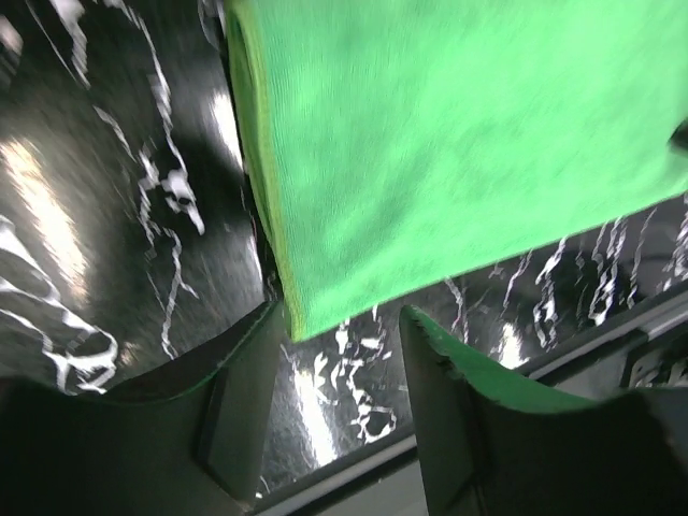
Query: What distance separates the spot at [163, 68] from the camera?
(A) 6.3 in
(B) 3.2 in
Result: (A)
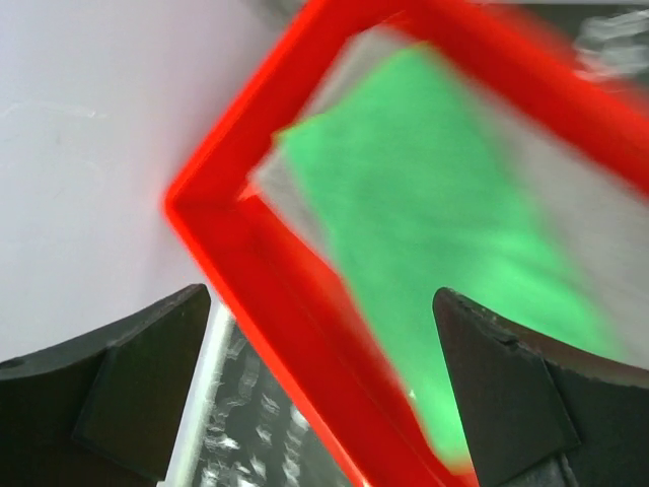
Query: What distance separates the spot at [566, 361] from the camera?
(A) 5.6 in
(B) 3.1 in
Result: (B)
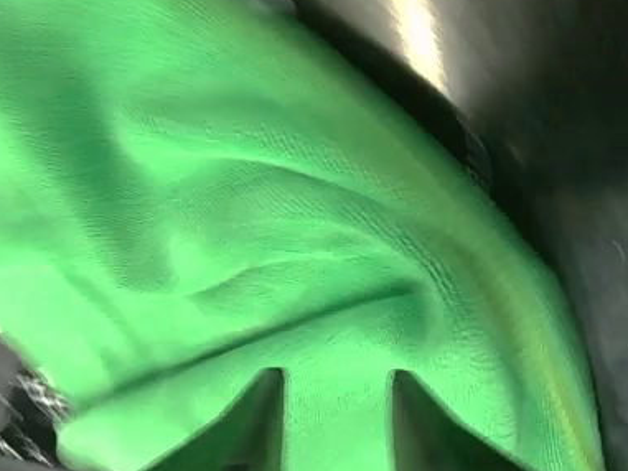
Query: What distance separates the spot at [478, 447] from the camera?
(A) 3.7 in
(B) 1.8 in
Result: (A)
